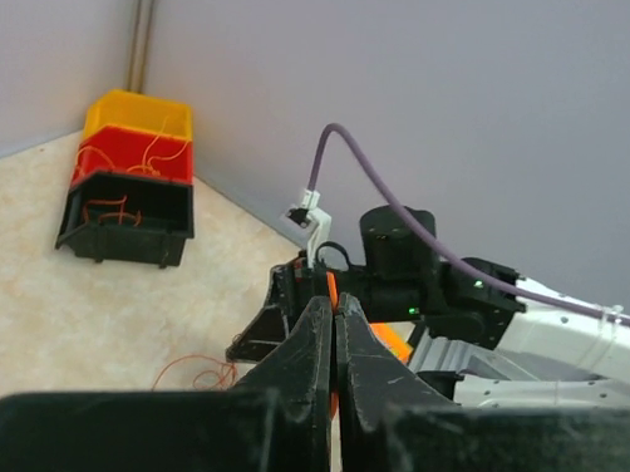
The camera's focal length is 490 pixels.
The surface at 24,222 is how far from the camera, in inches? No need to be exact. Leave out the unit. 29
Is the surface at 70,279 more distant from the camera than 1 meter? no
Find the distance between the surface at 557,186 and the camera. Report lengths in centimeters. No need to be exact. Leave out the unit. 70
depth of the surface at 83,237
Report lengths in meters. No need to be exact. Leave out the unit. 0.68
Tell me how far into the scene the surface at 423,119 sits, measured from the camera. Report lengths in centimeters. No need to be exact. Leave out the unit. 75
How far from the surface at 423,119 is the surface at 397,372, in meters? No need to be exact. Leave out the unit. 0.71
